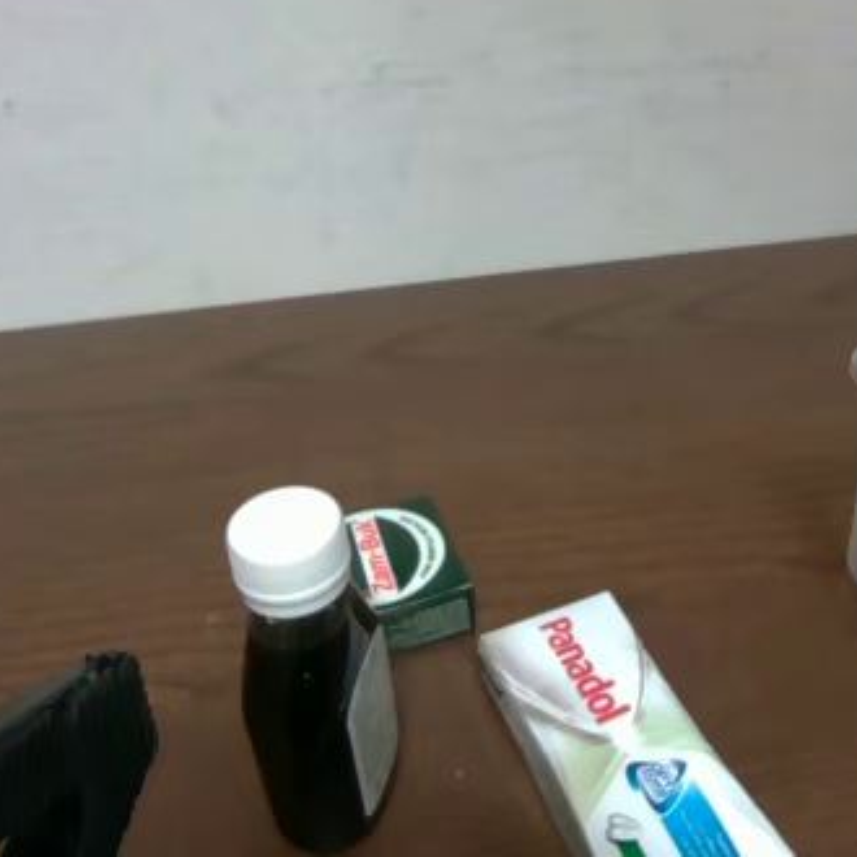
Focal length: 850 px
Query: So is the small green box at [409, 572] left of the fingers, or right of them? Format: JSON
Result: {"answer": "left"}
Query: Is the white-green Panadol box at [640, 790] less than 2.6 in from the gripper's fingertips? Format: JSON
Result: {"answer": false}
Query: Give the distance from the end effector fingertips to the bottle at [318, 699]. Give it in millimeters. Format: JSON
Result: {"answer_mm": 143}
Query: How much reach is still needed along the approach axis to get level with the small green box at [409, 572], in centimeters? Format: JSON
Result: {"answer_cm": 18.6}
